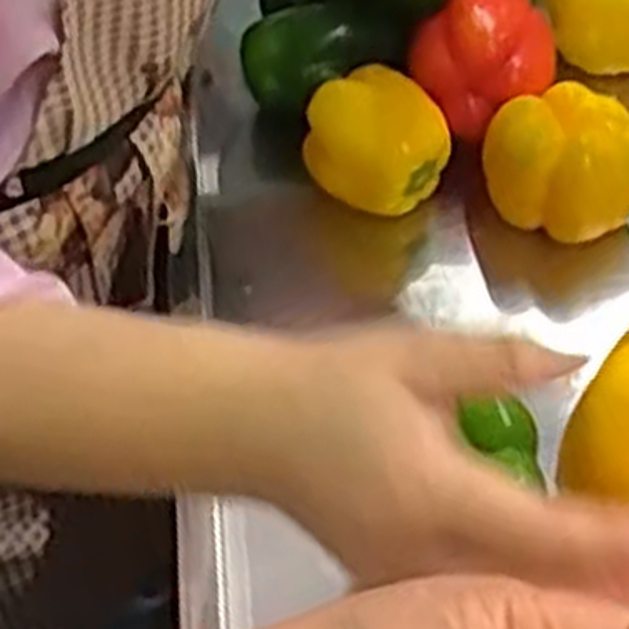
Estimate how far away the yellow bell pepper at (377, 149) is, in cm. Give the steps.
Endpoints: (379, 64), (379, 217)
Actual size: about 8.8 cm
Size in the image = 217 - 64 = 153 px
Focal length: about 1270 px
Depth = focal length * actual size / size in the image = 1270 * 8.8 / 153 = 73.0 cm
